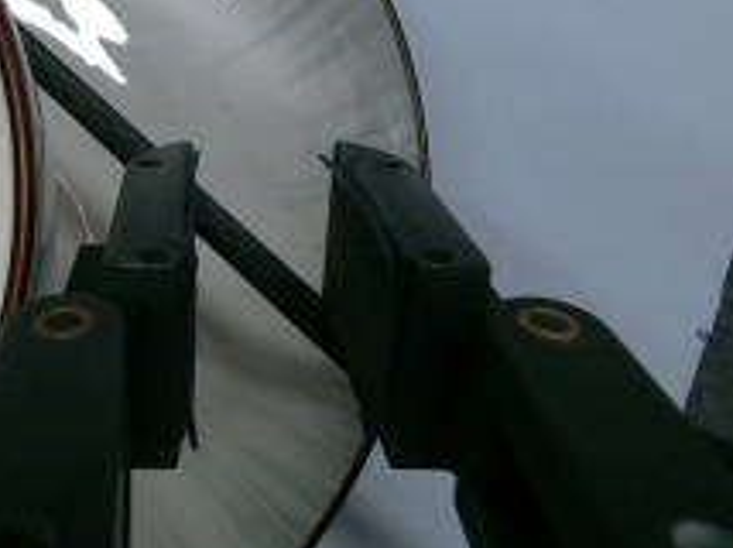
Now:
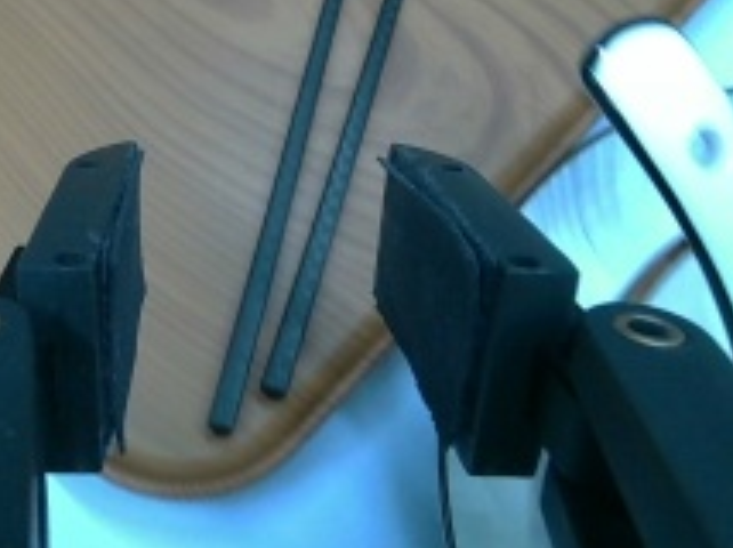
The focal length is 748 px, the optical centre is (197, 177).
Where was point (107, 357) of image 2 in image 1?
on the gripper
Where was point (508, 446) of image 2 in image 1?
on the gripper
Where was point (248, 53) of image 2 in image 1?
out of view
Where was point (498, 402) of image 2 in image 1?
on the gripper
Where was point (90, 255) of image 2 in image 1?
on the gripper
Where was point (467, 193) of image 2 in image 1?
on the gripper
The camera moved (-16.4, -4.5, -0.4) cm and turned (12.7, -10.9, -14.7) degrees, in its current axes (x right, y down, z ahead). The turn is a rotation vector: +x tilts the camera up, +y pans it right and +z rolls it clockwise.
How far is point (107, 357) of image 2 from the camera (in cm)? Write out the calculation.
Same point in image 1: it moves with the camera, so can't triangulate
Depth by eye ≈ 7.8 cm
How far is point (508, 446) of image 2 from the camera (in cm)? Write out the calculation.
Same point in image 1: it moves with the camera, so can't triangulate
Depth by eye ≈ 7.8 cm
